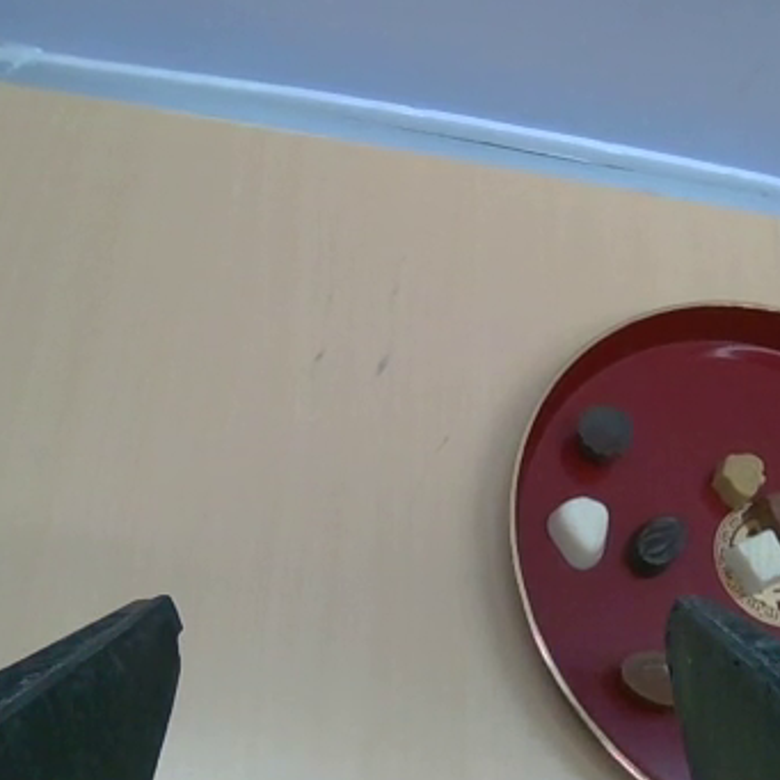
Q1. How far is the red plate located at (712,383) in front of your fingers, counting only the gripper's forward direction, in inches? Number only.
A1. 11.7

Q2. Is the red plate left or right of the robot hand?
A2. right

